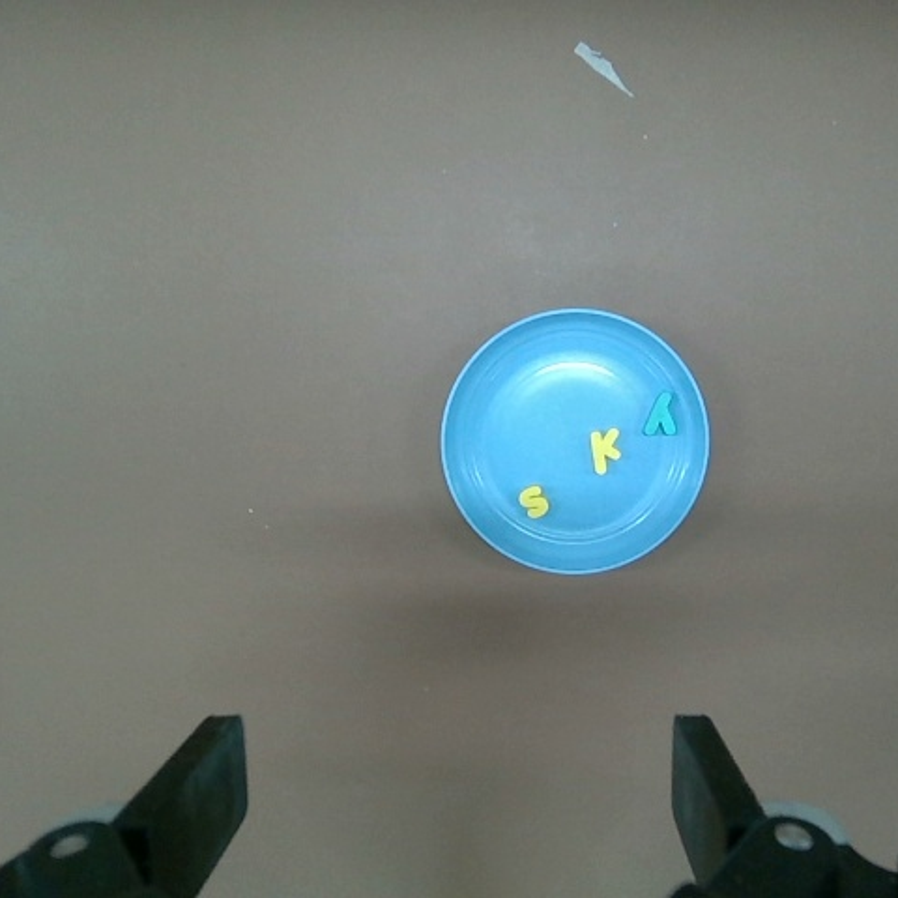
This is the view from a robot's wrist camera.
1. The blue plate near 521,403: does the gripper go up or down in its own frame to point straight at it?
Up.
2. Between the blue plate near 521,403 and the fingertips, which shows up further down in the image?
The fingertips.
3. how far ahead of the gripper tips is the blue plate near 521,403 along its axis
0.394 metres.
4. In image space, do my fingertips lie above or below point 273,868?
Above.
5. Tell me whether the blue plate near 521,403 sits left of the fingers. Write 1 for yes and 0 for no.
0
